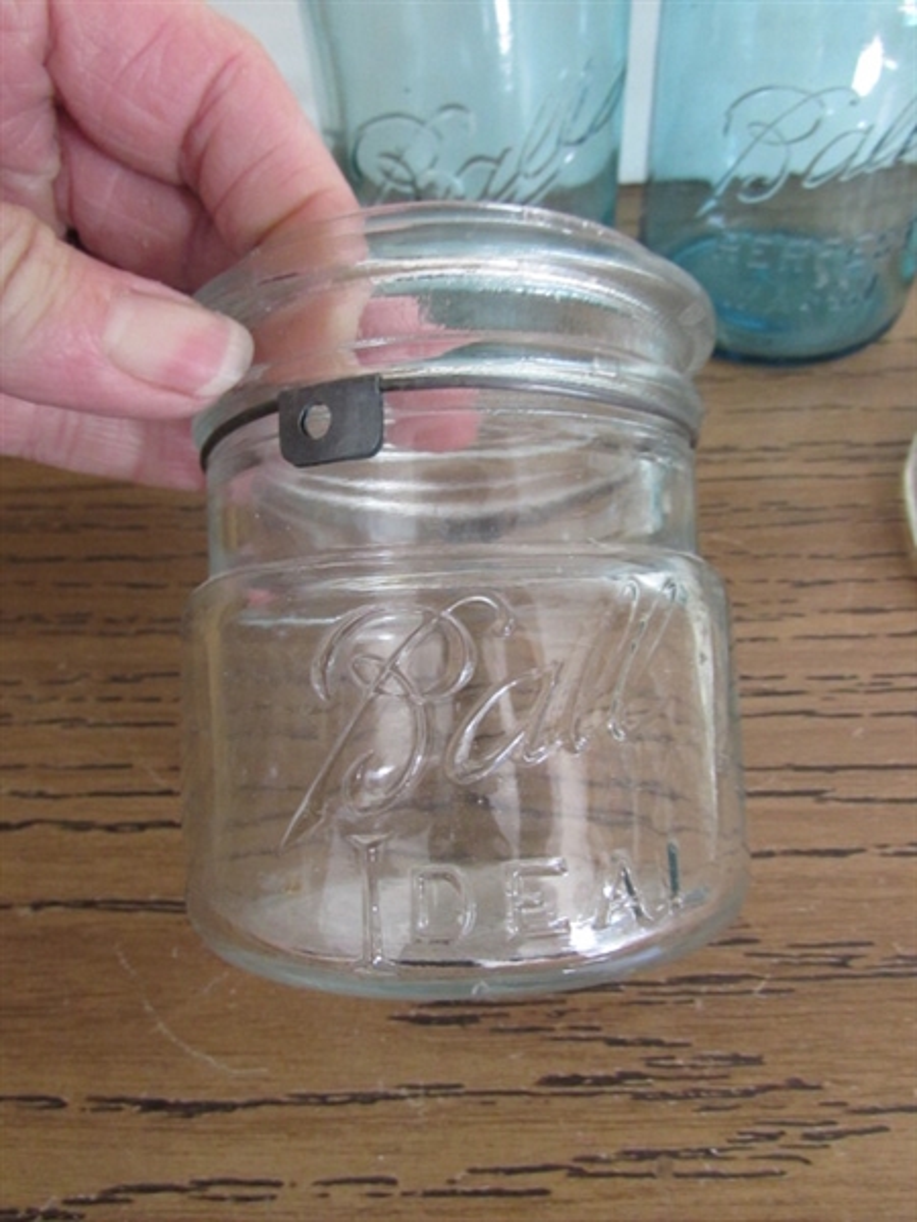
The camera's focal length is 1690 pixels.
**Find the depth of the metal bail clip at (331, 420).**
about 219mm

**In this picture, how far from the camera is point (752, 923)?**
about 252mm

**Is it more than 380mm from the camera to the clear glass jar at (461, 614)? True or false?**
false

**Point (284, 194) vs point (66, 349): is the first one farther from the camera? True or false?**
true

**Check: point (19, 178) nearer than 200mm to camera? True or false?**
false

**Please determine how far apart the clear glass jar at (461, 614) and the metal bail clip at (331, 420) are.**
about 30mm

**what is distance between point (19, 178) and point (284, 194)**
about 45mm

